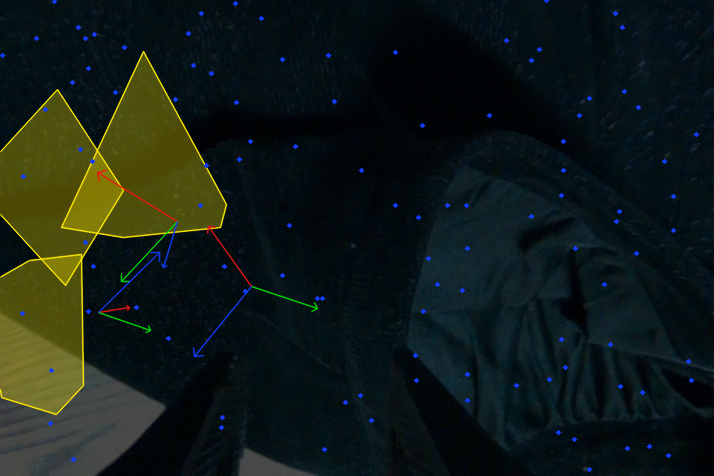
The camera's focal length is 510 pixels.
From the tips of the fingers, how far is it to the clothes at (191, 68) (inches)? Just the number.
8.0
